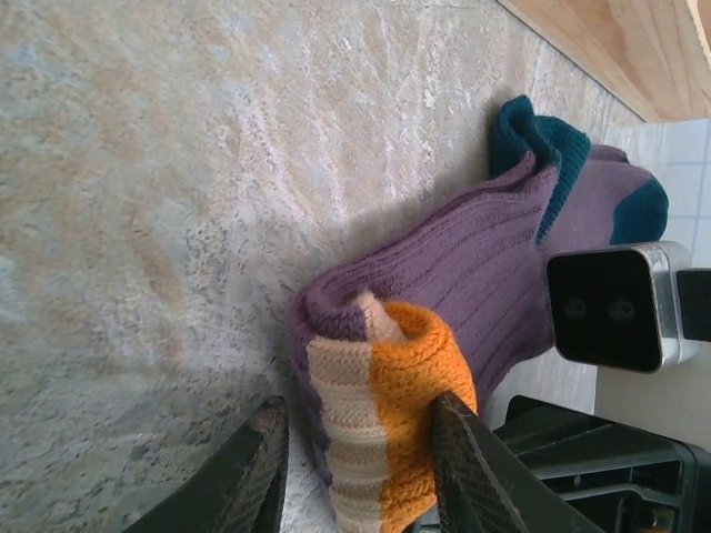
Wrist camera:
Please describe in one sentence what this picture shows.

A robotic gripper is holding one end of a multicoloured knitted sock, with part of a wooden object visible in the upper right corner.

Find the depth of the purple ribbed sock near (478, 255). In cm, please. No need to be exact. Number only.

14

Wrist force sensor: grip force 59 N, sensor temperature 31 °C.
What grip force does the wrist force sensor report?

The reported grip force is 59 N.

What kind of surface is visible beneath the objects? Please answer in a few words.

A mottled, stone-like beige and grey surface.

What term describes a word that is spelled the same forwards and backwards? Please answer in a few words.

A palindrome.

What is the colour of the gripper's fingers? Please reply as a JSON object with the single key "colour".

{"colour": "black"}

